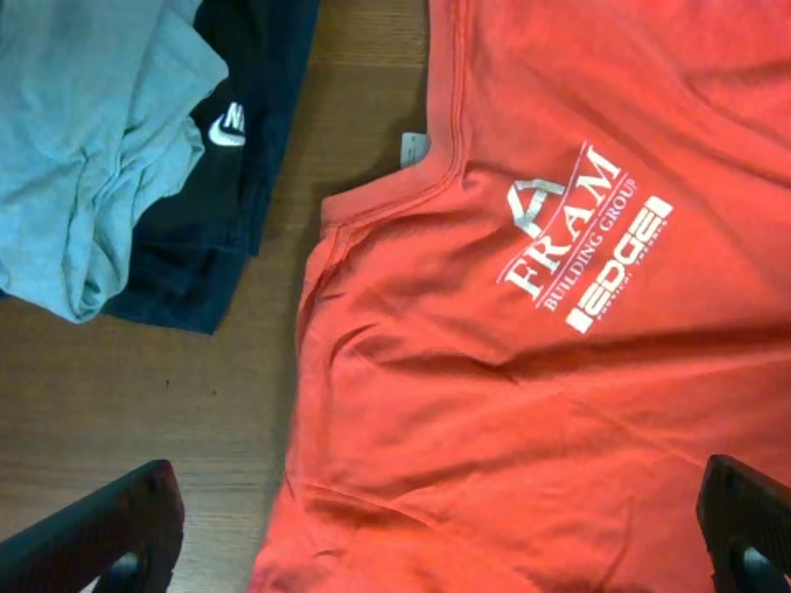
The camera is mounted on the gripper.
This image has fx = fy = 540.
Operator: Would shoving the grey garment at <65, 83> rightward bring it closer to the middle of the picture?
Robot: yes
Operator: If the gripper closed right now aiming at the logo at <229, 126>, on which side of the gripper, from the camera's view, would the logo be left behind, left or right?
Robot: left
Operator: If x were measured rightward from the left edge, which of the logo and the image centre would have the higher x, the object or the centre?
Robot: the centre
